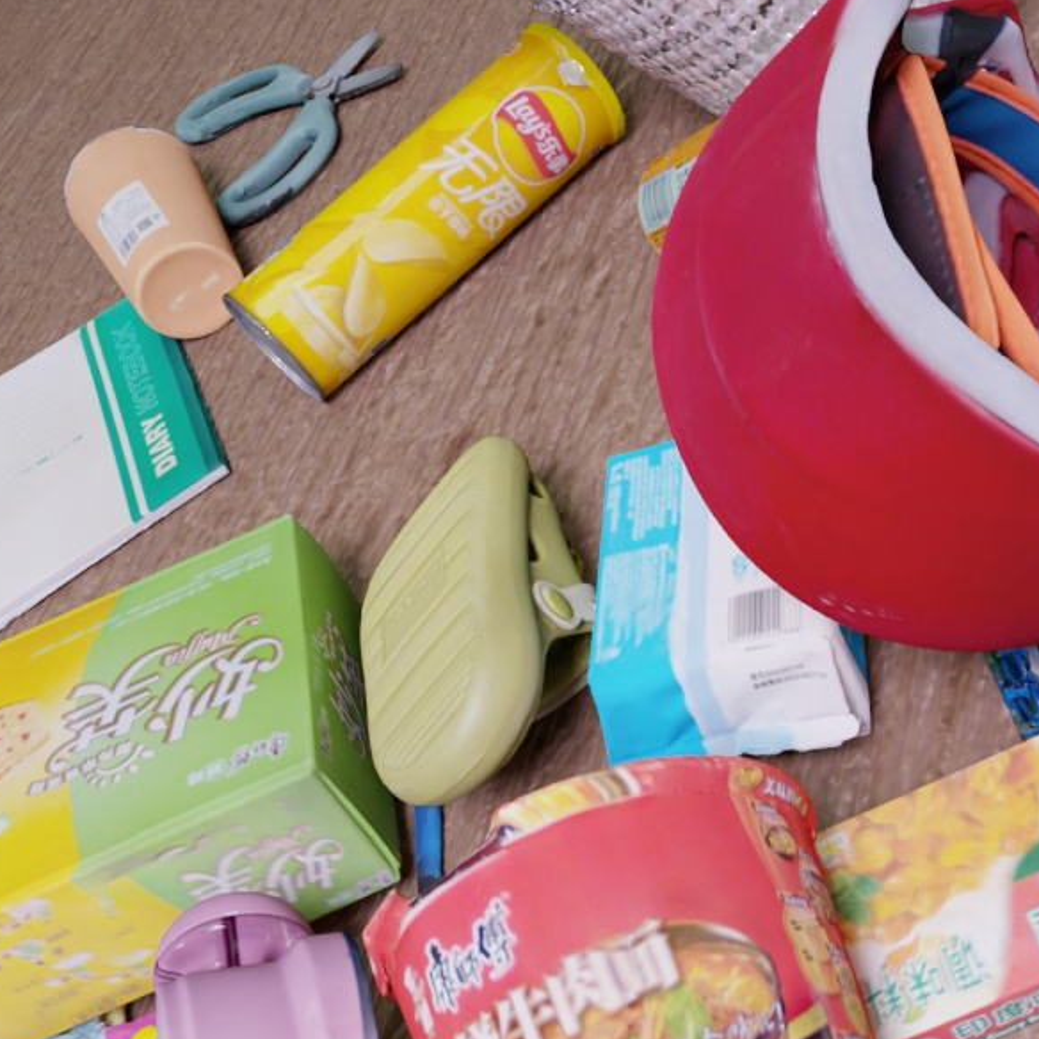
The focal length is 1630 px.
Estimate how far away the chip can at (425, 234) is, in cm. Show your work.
Opposite edges: (265, 356), (595, 61)
Physical size across the view ~ 22.2 cm
Size in pixels = sqrt((595 - 265)**2 + (356 - 61)**2) = 443 px
Depth = focal length * physical size / size in pixels = 1630 * 22.2 / 443 = 81.7 cm
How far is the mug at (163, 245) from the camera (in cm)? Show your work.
Opposite edges: (102, 134), (209, 335)
Physical size across the view ~ 12.7 cm
Size in pixels = sqrt((209 - 102)**2 + (335 - 134)**2) = 228 px
Depth = focal length * physical size / size in pixels = 1630 * 12.7 / 228 = 90.8 cm
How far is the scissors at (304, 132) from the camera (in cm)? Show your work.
Opposite edges: (184, 142), (378, 36)
Physical size across the view ~ 13.5 cm
Size in pixels = sqrt((378 - 184)**2 + (142 - 36)**2) = 221 px
Depth = focal length * physical size / size in pixels = 1630 * 13.5 / 221 = 99.6 cm
